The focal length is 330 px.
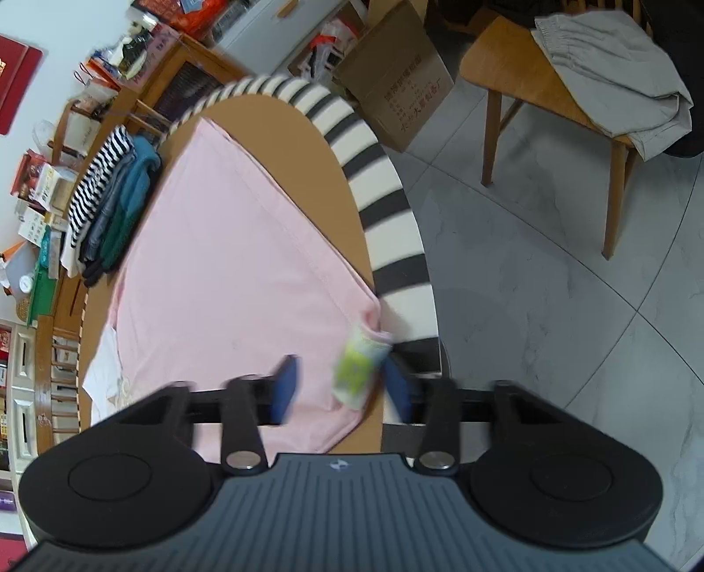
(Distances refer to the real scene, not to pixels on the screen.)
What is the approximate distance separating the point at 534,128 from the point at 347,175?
1001 mm

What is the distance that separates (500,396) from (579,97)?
60.3cm

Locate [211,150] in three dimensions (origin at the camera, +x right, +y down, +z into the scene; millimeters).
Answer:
(-164, -175, 350)

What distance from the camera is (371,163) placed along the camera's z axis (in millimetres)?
207

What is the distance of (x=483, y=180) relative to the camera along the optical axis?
35.57 inches

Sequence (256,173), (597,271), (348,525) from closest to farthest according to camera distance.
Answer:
1. (348,525)
2. (256,173)
3. (597,271)

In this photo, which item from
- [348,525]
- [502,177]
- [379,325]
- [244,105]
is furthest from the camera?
[502,177]

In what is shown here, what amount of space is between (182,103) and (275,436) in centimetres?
108.7

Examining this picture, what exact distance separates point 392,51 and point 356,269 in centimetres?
96.9

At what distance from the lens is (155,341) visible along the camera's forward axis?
1.078ft

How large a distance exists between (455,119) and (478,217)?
0.411 m

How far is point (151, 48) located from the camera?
0.612 meters

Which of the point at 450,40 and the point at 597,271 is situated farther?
the point at 450,40

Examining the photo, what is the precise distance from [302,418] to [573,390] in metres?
0.811

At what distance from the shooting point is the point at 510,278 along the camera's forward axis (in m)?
0.842

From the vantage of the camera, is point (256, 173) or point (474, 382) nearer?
point (256, 173)

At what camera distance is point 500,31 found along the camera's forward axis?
0.493m

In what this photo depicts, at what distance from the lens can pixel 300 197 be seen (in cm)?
23.7

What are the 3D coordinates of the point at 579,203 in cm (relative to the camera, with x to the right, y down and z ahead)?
(67.6, -26.3, 75.1)

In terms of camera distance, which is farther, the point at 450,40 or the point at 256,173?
the point at 450,40

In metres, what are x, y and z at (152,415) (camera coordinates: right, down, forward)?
(-0.050, 0.031, 0.070)

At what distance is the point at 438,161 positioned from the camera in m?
1.034

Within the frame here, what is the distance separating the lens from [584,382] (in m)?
0.670
